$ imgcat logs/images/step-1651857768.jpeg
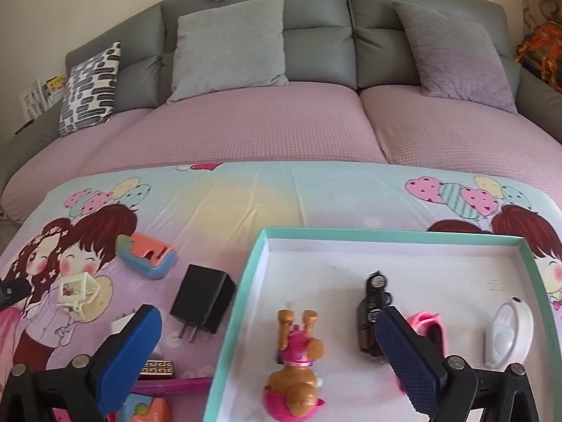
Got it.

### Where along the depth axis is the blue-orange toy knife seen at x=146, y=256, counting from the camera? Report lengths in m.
0.255

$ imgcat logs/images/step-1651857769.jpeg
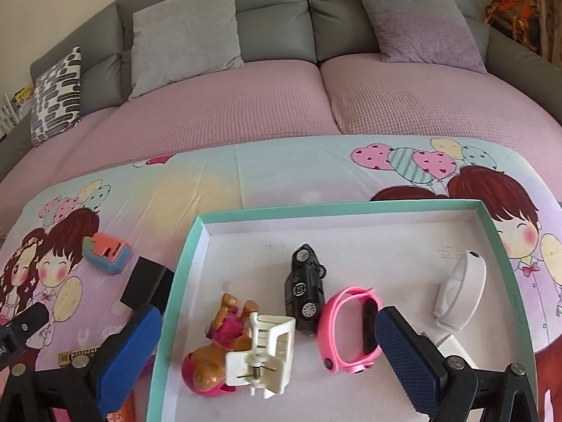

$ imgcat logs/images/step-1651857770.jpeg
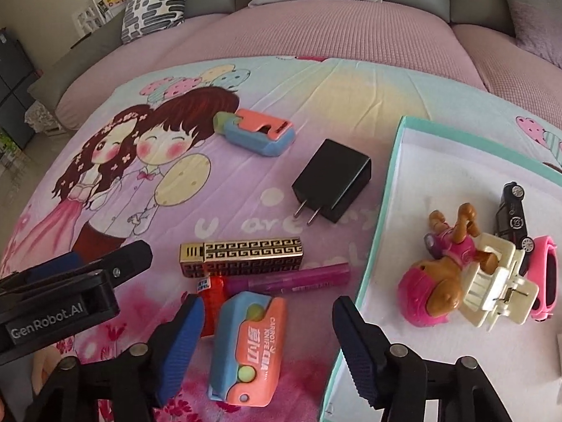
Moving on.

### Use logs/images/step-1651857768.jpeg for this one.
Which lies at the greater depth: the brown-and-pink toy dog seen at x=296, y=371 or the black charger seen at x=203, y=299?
black charger

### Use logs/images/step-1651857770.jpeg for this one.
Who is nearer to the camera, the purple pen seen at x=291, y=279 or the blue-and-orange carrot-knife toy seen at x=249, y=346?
blue-and-orange carrot-knife toy

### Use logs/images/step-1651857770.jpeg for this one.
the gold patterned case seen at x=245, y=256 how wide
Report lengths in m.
0.023

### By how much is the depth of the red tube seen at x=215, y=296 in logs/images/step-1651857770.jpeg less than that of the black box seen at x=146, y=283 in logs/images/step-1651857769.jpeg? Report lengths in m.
0.055

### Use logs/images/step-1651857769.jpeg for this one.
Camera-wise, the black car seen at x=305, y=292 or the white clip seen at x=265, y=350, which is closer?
white clip

